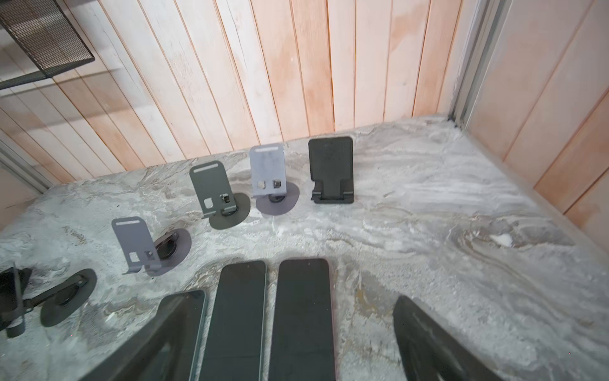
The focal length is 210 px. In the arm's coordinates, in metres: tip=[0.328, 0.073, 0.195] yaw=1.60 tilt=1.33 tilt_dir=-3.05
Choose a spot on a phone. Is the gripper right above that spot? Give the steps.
Phone: pixel (303, 334)
Where the gripper would land: below the image
Offset right in the image ≈ -0.029 m
Offset up in the image ≈ 0.045 m
Image right, in the arm's axes = (cos(yaw), sin(yaw)) = (cos(1.60), sin(1.60)) = (-0.029, 1.000)
Image up, in the arm's axes = (-sin(yaw), cos(yaw)) = (-1.000, -0.029)
Move = offset right · image right + offset up · image up = -0.029 · (-0.029, 1.000) + 0.045 · (-1.000, -0.029) = (-0.044, -0.030) m
Goal = tip + move = (0.328, 0.073) + (-0.044, -0.030) = (0.284, 0.043) m
Length of the move = √((-0.044)² + (-0.030)²) = 0.053 m
Lined up (within 0.02 m)? 0.053 ≥ 0.02, so no
